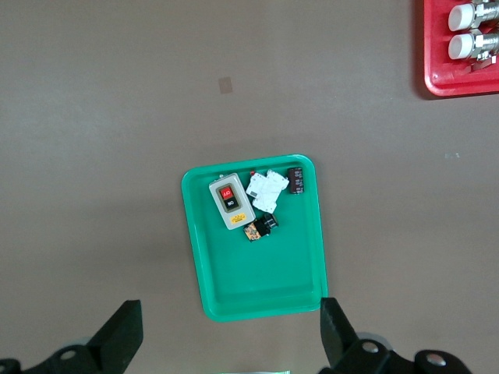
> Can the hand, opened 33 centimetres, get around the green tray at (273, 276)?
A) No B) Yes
B) Yes
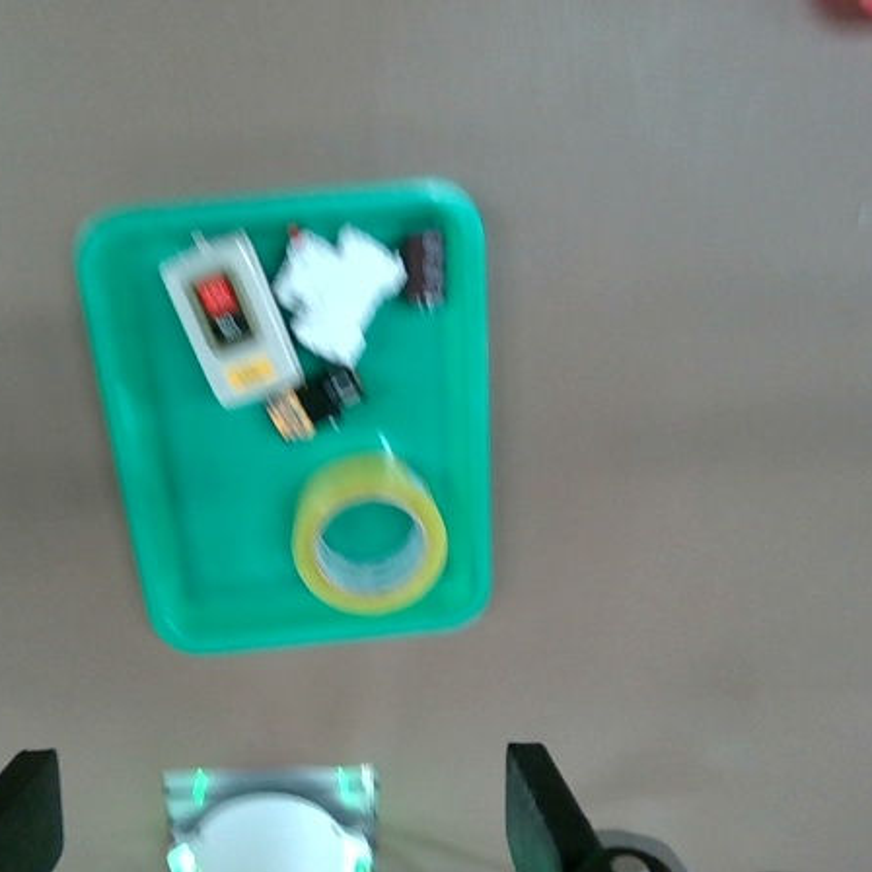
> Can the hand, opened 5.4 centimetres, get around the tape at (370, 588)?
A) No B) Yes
A) No
